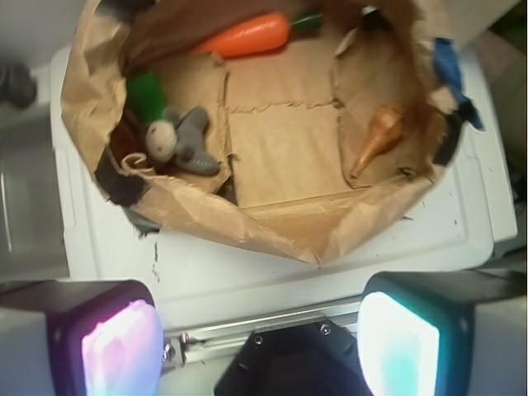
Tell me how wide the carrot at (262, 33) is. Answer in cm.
2.7 centimetres
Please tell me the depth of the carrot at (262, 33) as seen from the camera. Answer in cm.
24.8 centimetres
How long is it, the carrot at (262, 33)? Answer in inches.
3.6 inches
